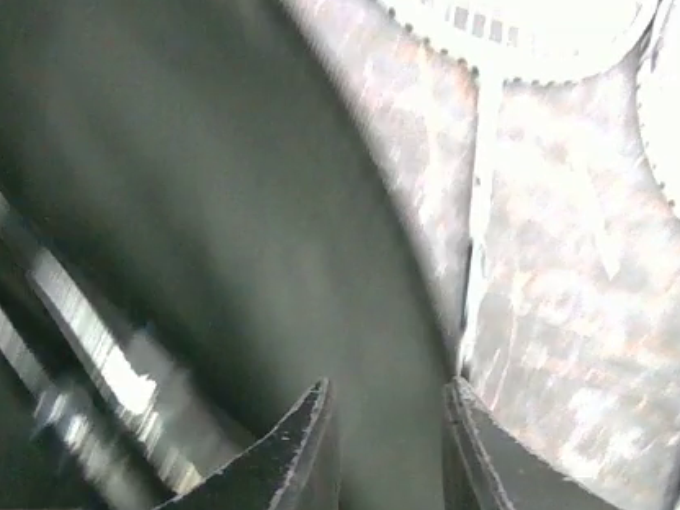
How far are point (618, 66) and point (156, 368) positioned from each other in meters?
0.280

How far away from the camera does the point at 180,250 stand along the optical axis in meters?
0.276

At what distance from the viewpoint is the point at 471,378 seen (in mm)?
305

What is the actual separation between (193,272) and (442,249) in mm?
110

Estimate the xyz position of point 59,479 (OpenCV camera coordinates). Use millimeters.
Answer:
(-95, 77, 243)

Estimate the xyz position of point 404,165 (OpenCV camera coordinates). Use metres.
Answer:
(0.030, -0.040, 0.322)

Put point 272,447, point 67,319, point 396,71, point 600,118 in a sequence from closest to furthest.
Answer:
point 272,447, point 67,319, point 396,71, point 600,118

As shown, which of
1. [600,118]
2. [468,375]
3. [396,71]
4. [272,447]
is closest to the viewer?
[272,447]

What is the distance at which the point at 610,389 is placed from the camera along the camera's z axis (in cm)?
32.2

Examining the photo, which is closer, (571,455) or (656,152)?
(571,455)

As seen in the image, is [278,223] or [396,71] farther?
[396,71]

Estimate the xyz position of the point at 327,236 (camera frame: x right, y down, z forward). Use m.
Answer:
(-0.004, -0.007, 0.296)

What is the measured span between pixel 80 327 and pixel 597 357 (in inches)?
8.87

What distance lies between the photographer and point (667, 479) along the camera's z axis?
1.047 feet

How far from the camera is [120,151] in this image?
0.278 m

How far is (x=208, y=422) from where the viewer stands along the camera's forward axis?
263mm

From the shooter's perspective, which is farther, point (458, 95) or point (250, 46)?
point (458, 95)

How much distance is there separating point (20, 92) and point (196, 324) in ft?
0.347

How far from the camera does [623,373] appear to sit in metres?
0.327

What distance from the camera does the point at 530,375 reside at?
31.3 cm

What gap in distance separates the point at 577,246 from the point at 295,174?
142 millimetres

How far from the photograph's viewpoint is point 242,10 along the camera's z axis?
31.2cm

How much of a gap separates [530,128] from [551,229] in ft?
0.169
